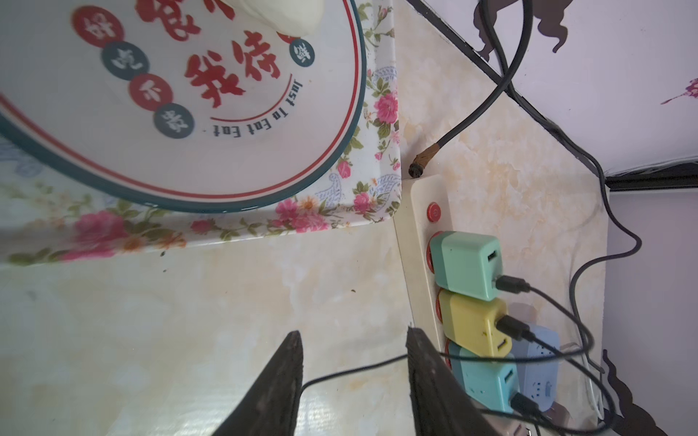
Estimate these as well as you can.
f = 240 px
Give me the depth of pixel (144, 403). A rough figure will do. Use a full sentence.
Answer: The scene depth at pixel (144, 403) is 136 mm.
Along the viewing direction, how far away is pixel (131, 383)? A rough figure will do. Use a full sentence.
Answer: The range from the camera to pixel (131, 383) is 133 mm.
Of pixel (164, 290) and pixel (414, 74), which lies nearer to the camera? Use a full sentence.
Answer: Comparing how far pixel (164, 290) and pixel (414, 74) are from the camera, the nearer is pixel (164, 290).
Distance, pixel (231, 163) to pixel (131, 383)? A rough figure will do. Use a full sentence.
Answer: The vector from pixel (231, 163) to pixel (131, 383) has a length of 126 mm.
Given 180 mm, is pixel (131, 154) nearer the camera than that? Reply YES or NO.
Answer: YES
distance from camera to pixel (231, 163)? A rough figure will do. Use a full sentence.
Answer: In this image, the depth of pixel (231, 163) is roughly 146 mm.
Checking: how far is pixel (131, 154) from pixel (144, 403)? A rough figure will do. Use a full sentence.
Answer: The distance separating pixel (131, 154) and pixel (144, 403) is roughly 128 mm.
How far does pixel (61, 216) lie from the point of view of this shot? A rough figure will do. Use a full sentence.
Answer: Along the camera's viewing axis, pixel (61, 216) is 119 mm out.
